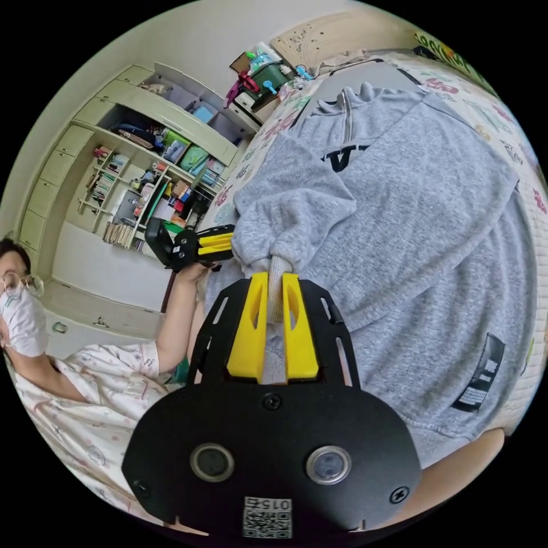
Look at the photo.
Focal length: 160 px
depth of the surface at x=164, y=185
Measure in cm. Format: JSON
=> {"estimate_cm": 195}
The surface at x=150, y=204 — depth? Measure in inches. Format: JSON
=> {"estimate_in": 76}
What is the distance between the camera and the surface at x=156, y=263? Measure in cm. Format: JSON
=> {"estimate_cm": 260}
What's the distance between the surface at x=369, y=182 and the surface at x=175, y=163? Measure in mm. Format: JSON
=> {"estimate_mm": 2830}
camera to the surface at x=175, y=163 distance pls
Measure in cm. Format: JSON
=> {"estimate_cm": 186}
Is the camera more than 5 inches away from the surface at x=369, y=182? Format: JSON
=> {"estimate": true}
